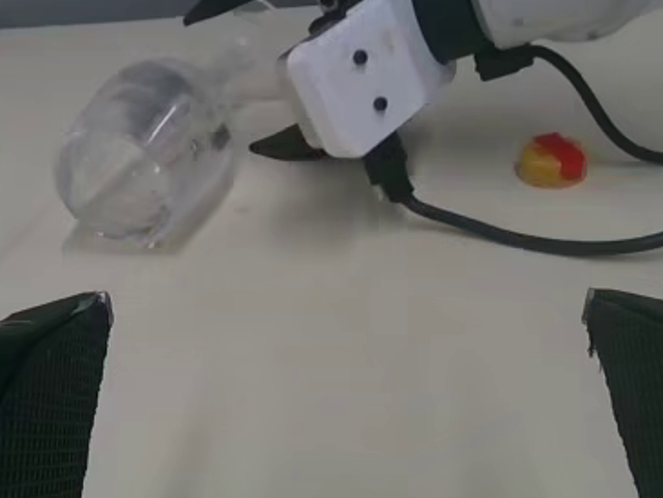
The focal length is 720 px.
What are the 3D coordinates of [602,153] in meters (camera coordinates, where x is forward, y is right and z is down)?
(0.358, 0.133, -0.047)

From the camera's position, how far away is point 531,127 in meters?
0.384

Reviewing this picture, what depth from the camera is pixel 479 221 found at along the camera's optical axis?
0.310 metres

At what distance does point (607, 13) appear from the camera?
265 mm

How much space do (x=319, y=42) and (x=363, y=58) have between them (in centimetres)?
2.0

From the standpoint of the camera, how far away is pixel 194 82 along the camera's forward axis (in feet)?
1.071

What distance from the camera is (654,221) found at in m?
0.306

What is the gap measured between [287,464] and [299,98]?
0.126 metres

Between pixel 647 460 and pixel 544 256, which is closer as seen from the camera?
pixel 647 460

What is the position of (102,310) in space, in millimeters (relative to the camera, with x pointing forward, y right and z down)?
(95, -31, 9)

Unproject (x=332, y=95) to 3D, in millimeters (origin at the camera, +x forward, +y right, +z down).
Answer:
(257, 0, -55)

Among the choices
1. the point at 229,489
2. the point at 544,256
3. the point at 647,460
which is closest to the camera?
the point at 647,460

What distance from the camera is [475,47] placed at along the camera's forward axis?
0.284 m

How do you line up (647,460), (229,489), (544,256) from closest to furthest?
(647,460)
(229,489)
(544,256)

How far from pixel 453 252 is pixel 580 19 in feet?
0.337

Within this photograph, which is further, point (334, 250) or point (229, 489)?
point (334, 250)

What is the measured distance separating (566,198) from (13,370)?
0.294m

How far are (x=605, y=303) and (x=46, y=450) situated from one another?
2.89 inches

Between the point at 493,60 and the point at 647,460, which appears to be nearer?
the point at 647,460

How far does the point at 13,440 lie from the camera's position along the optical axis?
0.221 ft

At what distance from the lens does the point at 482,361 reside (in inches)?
9.78

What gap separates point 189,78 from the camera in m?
0.325

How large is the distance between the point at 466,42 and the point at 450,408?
0.142m
